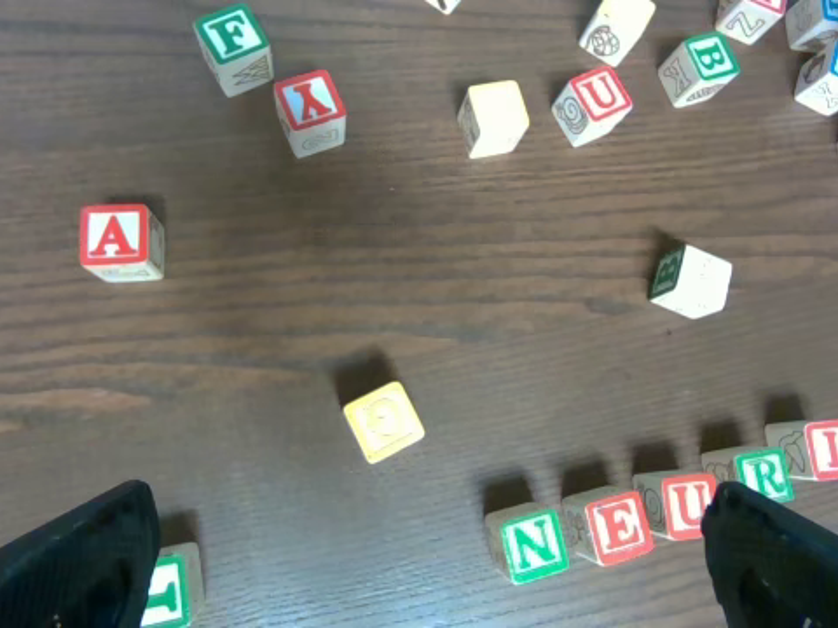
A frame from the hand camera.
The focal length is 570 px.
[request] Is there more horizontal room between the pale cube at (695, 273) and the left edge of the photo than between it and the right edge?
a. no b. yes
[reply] b
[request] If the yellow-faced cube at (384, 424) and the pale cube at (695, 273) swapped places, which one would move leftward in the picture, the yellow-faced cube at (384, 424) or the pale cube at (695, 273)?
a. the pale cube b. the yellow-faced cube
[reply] a
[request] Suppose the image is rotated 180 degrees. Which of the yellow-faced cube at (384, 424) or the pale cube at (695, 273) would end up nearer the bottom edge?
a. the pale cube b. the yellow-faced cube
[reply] a
